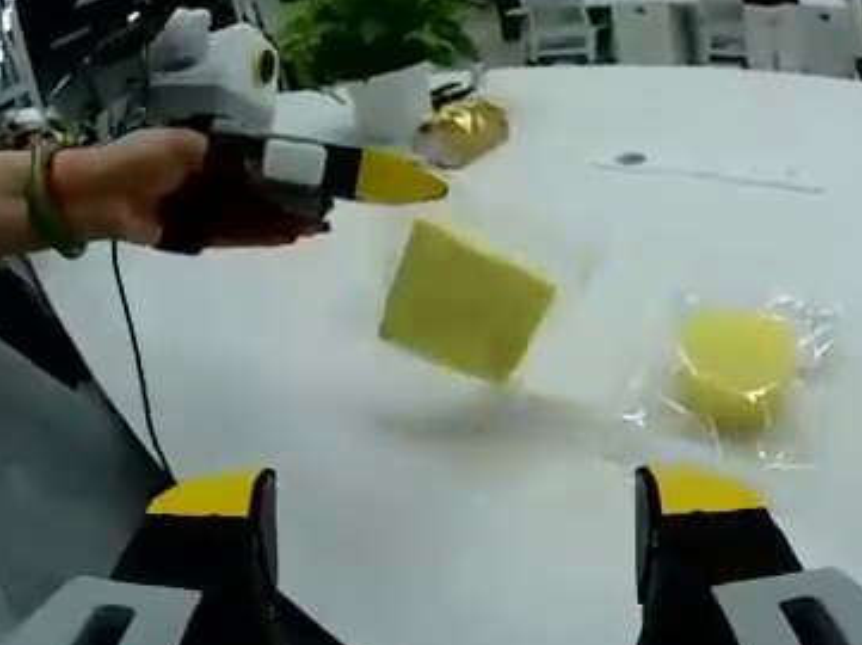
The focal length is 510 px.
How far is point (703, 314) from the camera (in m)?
0.296
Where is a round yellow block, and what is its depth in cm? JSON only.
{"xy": [736, 361], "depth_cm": 25.8}
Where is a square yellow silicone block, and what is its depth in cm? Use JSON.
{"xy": [469, 299], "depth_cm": 28.0}
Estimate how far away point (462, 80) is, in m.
1.197
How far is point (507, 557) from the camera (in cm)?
22.9
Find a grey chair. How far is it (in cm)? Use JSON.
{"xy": [46, 478], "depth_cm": 23.7}
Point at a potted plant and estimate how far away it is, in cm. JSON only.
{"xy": [368, 25], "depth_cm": 70.8}
